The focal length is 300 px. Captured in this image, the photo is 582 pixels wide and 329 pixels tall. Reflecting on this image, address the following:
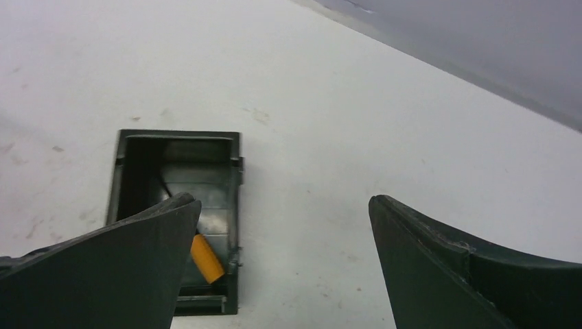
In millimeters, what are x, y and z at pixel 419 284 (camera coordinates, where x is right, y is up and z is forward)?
(42, -39, 96)

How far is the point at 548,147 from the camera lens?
458 millimetres

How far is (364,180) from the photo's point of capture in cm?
39.5

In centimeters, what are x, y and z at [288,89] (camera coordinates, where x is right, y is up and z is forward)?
(0.0, 10.5, 42.1)

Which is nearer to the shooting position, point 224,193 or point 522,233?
point 224,193

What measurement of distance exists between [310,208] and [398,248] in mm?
261

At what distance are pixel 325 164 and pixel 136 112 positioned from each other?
9.88 inches

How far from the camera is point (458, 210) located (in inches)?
15.83

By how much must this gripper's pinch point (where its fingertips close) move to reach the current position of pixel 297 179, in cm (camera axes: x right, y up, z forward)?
(1.4, -0.1, 23.3)

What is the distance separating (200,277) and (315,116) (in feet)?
0.816

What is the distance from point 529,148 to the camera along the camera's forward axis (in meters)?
0.452

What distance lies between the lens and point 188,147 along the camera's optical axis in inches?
12.45

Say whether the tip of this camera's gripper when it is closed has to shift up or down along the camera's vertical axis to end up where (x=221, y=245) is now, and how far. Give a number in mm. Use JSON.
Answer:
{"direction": "down", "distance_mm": 74}

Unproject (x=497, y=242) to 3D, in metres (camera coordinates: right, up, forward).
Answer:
(0.281, -0.105, 0.397)

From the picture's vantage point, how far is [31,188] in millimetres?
331

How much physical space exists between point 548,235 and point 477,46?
29.3 centimetres

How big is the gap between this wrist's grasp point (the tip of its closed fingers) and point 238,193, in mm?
147

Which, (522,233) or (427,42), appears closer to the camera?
(522,233)

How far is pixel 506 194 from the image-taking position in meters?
0.421

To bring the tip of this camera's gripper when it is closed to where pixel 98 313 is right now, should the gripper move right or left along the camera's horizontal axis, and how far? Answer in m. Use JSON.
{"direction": "left", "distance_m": 0.045}

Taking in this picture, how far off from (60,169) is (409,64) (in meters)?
0.500

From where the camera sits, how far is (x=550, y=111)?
0.484 meters

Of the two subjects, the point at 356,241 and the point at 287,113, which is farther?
the point at 287,113

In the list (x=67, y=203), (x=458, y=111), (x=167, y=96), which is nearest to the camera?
(x=67, y=203)

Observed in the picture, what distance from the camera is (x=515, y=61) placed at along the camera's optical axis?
0.450m

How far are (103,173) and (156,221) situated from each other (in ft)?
0.976

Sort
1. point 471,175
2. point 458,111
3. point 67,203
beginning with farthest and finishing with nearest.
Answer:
point 458,111 → point 471,175 → point 67,203
